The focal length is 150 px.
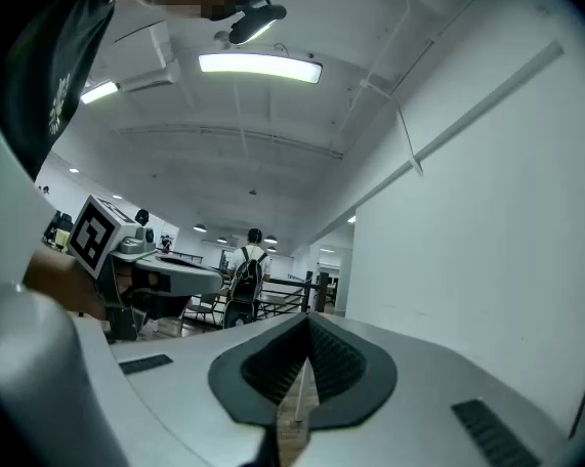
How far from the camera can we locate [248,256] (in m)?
1.807

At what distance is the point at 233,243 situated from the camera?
6454 mm

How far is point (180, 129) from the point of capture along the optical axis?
2530 millimetres

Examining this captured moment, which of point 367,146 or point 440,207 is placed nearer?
point 440,207

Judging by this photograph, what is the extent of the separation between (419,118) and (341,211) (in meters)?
1.611

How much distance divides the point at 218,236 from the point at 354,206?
6126 millimetres

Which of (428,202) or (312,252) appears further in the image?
(312,252)

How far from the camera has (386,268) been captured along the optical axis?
1117 mm

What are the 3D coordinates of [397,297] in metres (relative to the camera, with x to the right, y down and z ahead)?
(0.749, 0.466, 0.919)

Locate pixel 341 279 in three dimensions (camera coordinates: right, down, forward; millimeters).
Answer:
(1537, 1444, 4586)

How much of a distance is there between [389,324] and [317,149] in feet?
9.553

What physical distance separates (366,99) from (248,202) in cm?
489.0

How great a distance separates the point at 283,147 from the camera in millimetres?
3101

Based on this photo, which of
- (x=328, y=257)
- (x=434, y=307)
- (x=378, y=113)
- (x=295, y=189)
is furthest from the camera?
(x=328, y=257)

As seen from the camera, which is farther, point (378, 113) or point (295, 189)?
point (295, 189)

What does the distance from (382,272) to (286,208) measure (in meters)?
4.755

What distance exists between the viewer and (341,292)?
4460 mm

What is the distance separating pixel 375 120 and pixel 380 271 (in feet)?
6.433

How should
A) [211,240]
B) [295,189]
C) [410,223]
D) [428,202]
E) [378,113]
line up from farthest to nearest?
[211,240], [295,189], [378,113], [410,223], [428,202]

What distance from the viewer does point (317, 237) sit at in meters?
3.998

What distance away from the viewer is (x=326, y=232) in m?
3.459

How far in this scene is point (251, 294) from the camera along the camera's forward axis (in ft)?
5.398

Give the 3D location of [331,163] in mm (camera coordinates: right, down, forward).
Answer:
(853, -1588, 3235)
